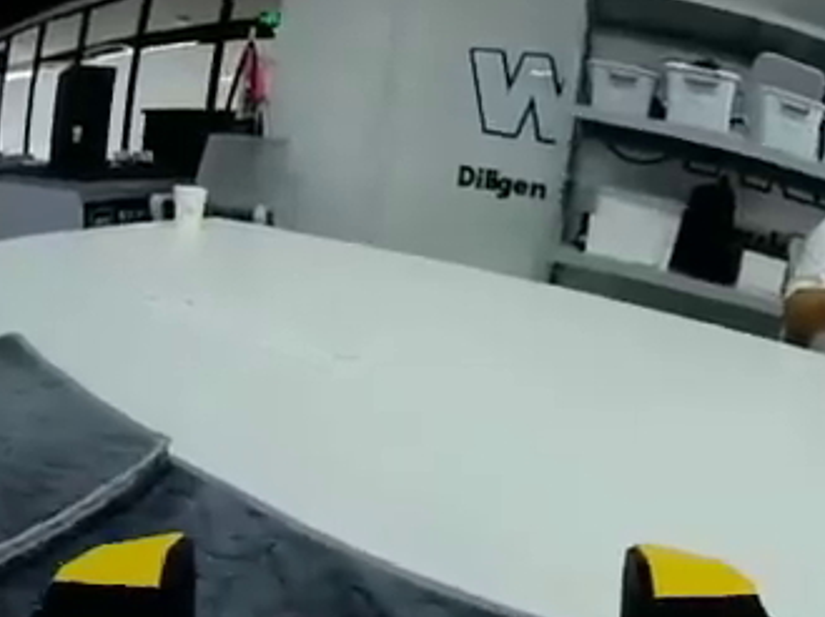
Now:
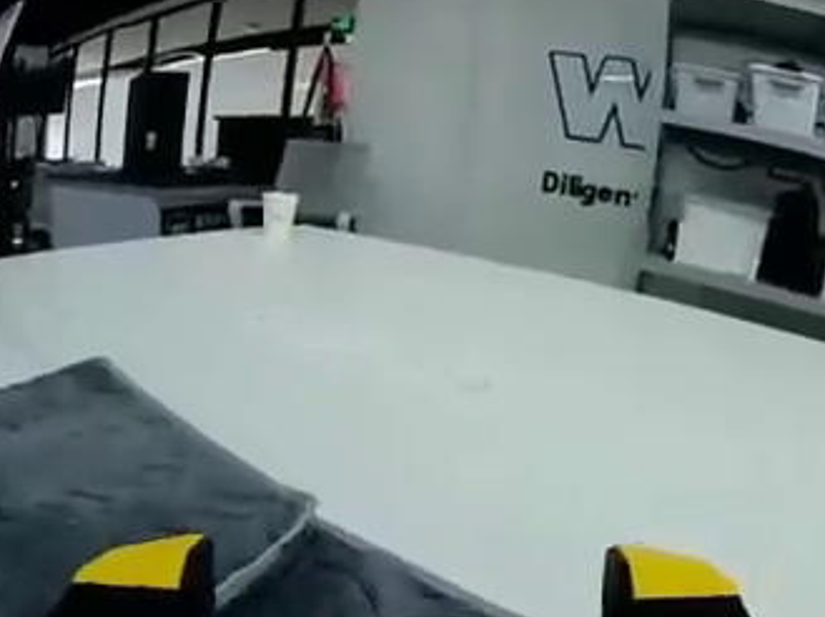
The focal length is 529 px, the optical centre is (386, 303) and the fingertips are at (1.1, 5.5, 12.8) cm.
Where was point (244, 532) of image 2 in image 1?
[118, 465]
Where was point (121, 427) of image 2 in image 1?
[28, 390]
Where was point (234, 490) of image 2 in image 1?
[115, 434]
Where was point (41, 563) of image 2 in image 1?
out of view
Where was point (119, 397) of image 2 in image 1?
[28, 367]
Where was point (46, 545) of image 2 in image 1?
out of view
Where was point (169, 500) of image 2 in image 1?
[62, 442]
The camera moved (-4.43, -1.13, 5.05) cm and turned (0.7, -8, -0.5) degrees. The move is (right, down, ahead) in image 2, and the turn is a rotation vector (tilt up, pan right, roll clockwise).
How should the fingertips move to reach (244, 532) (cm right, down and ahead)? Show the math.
In image 1: (118, 465)
Lens distortion: large, but it has little effect on this depth
With the camera's turn undone = (118, 465) rotated by (-0.7, 8, 0.5) degrees = (203, 461)
Shift in y = 461 − 532 = -71 px
Pixels from centre = 461 − 303 = 158 px
Depth = (focal length × move down − pixels from centre × move ahead) ÷ shift = (529 × (-1.13) − 158 × 5.05) ÷ (-71) = (-597.77 − 797.9) ÷ (-71) = -1395.67 ÷ (-71) = 19.7 cm
Right of the camera ≈ -5.8 cm
Down from the camera ≈ 9.4 cm
From the fingertips = (right, down, depth) − fingertips = (-5.8, 9.4, 19.7) − (1.1, 5.5, 12.8) = (-6.9, 3.9, 6.9) cm
Between the fingers? no
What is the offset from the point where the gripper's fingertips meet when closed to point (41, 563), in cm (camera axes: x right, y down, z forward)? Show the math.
In image 1: out of view, so can't triangulate
Depth ≈ 15.5 cm
Right of the camera ≈ -13.4 cm
Down from the camera ≈ 10.1 cm
From the fingertips = (right, down, depth) − fingertips = (-13.4, 10.1, 15.5) − (1.1, 5.5, 12.8) = (-14.5, 4.6, 2.7) cm
Between the fingers? no
